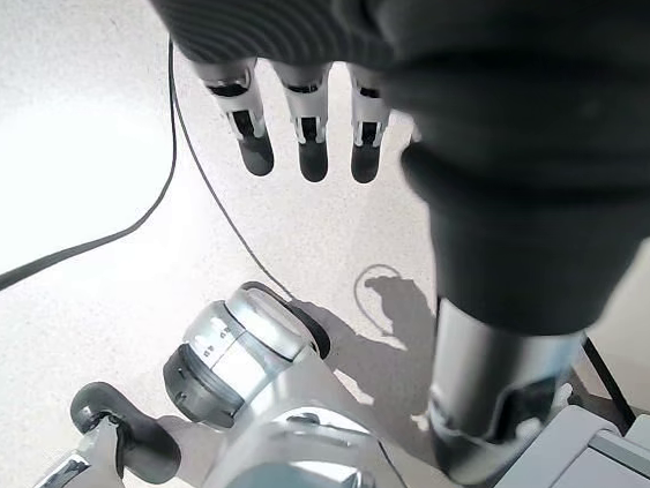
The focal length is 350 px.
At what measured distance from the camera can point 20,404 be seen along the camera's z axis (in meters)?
0.52

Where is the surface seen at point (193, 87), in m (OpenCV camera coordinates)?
(-0.220, -0.260, 0.627)

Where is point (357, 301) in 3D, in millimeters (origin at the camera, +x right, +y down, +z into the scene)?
(63, 114, 685)

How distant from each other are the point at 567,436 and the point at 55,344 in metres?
0.83

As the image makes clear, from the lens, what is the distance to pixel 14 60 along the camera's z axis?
55.4 centimetres

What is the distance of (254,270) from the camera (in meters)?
0.63

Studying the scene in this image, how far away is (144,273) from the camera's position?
582 millimetres

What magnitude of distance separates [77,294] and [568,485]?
79.3 centimetres

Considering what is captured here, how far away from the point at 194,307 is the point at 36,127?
0.36 m

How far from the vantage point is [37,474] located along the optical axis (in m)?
0.51

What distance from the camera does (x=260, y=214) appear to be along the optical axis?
0.65 meters

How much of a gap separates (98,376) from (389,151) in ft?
2.13

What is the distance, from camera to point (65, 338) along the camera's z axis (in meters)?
0.54

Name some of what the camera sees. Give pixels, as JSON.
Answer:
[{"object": "dark cable", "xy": [202, 174]}]

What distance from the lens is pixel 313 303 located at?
0.66m
